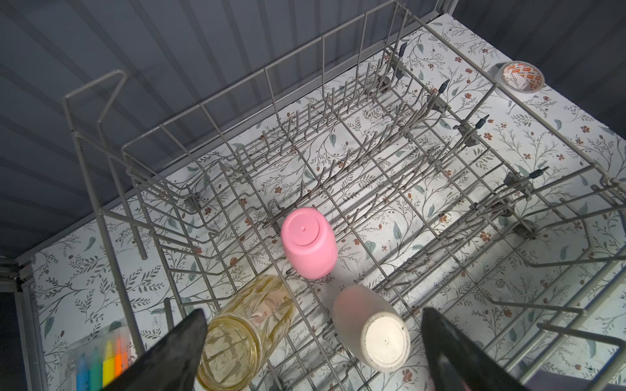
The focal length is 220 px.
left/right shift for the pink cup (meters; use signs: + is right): -0.004
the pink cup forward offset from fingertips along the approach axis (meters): 0.155
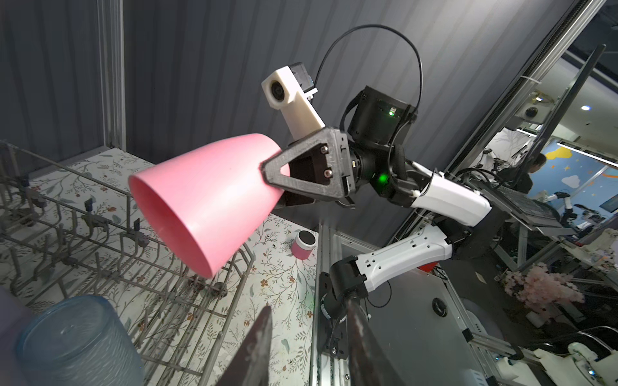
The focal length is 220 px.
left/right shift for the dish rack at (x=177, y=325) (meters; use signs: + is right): -0.238
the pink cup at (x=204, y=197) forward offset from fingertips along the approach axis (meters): 0.056
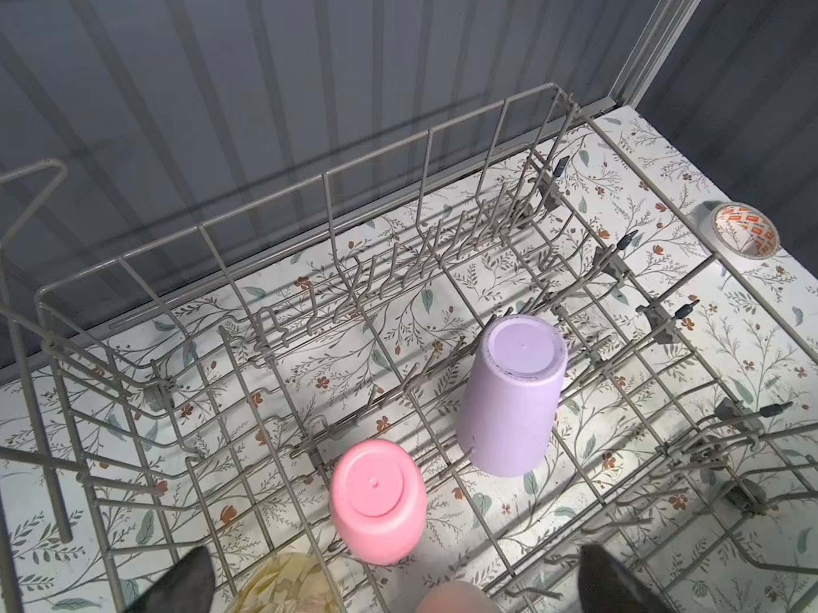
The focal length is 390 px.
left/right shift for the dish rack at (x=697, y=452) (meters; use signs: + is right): +0.315
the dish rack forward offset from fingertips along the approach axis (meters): 0.246
